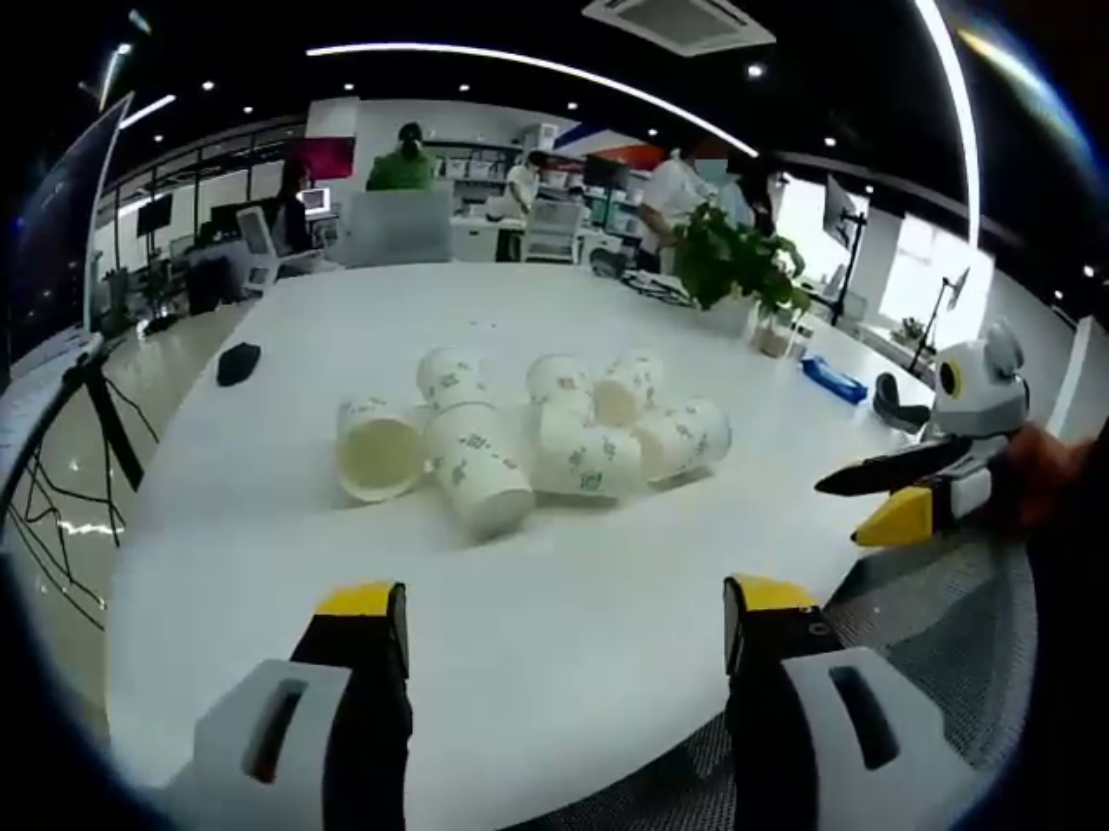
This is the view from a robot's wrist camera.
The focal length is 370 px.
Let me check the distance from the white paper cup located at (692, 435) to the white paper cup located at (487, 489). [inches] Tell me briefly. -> Around 7.5 in.
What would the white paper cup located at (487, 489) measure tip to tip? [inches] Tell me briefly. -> Somewhere around 4.0 in.
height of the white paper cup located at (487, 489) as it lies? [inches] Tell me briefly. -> It's 2.7 in tall.
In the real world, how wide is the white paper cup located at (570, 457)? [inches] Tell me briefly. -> Maybe 2.1 in.
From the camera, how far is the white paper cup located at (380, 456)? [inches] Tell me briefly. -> Its depth is about 10.0 in.
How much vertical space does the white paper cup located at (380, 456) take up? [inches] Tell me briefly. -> Its top is 2.9 in up.
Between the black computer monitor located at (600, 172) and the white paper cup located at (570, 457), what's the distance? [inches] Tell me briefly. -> My estimate is 158.0 in.
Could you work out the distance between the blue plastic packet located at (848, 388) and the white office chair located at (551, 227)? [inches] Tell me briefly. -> Around 107.6 in.
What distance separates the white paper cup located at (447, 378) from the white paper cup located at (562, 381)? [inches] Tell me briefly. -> It's about 4.3 in.
